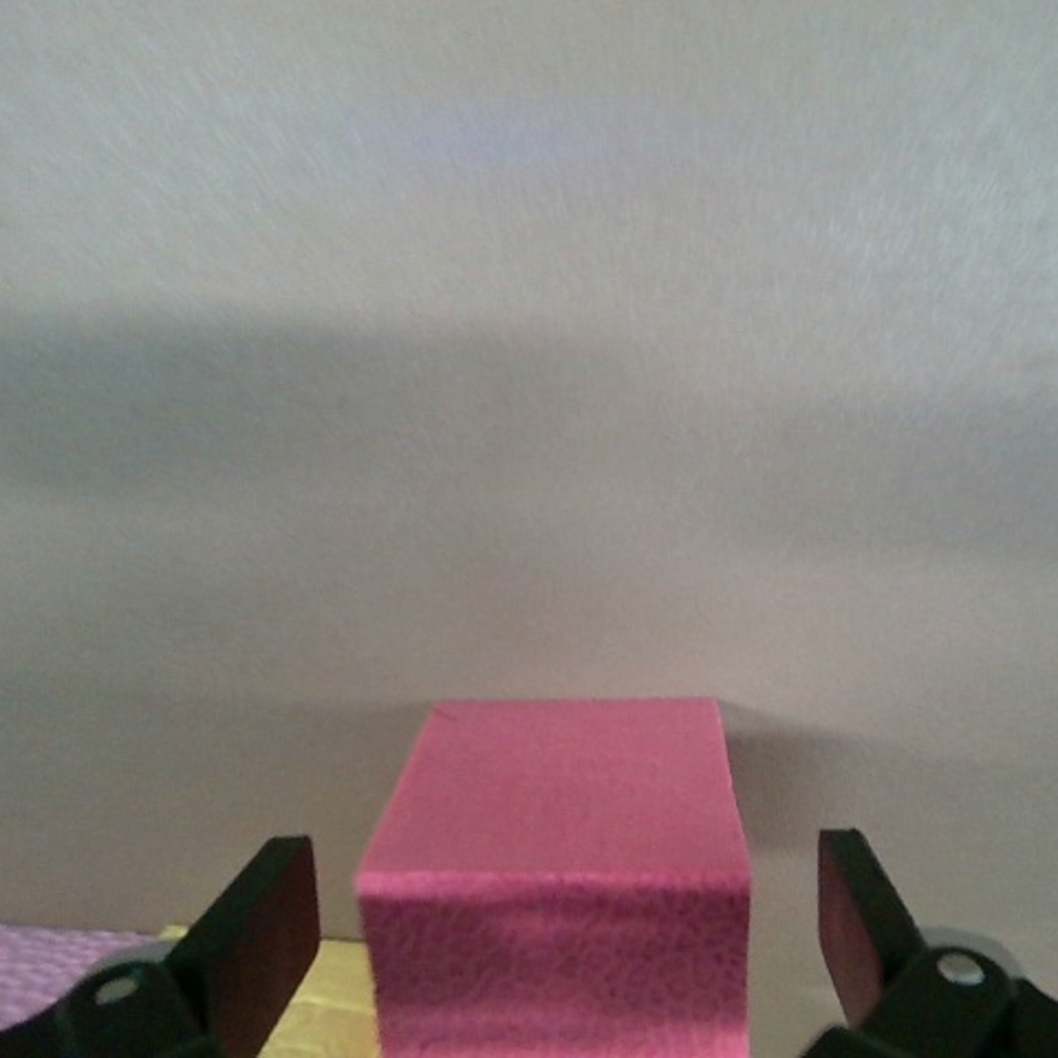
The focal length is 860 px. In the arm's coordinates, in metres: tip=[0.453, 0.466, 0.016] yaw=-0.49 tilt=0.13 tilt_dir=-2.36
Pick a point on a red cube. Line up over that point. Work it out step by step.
Red cube: at (556, 904)
Where the gripper would land: (570, 843)
Offset right in the picture ≈ 0.002 m
Offset up in the picture ≈ 0.018 m, ignoring height (the point only appears below the landing spot because of the viewpoint)
Picture right, in the arm's axes = (cos(yaw), sin(yaw)) = (cos(-0.49), sin(-0.49)) = (0.882, -0.471)
Picture up, in the arm's axes = (-sin(yaw), cos(yaw)) = (0.471, 0.882)
Move = offset right × picture right + offset up × picture up = 0.002 × (0.882, -0.471) + 0.018 × (0.471, 0.882) = (0.010, 0.015) m
New position = tip + move = (0.453, 0.466) + (0.010, 0.015) = (0.463, 0.481) m
Length of the move = √(0.010² + 0.015²) = 0.018 m
Already lined up (within 0.02 m)? 0.018 < 0.02, so yes
